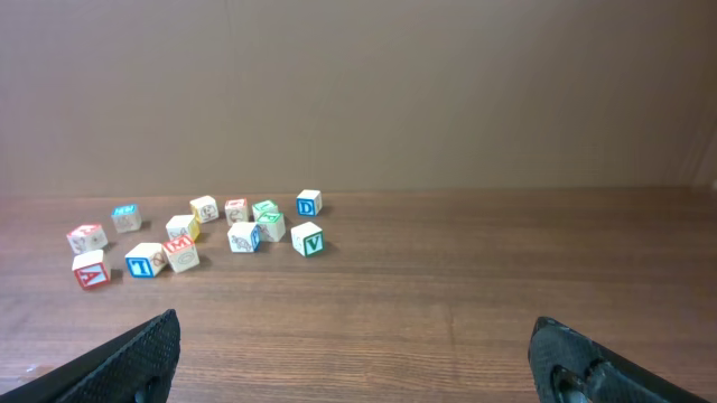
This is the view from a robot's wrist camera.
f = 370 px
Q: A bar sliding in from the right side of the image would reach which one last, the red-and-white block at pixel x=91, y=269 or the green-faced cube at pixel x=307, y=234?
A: the red-and-white block
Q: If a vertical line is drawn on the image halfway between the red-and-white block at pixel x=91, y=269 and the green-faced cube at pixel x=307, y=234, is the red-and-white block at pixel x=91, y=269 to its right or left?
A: left
